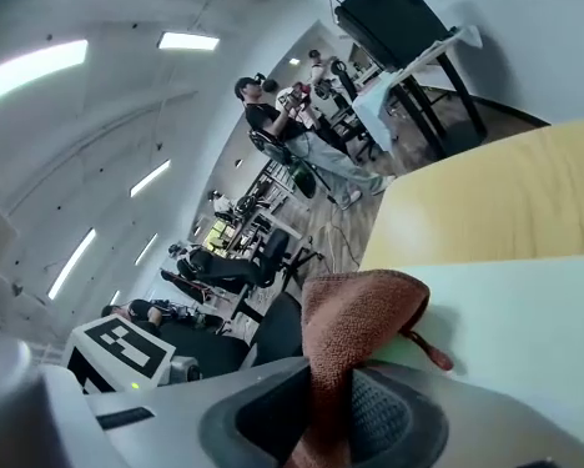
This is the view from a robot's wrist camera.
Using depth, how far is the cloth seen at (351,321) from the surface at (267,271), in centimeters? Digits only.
178
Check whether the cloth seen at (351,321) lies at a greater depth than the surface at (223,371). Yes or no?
No
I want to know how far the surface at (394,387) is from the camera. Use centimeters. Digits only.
5
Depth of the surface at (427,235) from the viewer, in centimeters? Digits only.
19
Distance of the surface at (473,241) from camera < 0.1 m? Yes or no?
No
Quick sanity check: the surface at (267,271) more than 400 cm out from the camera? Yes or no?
No
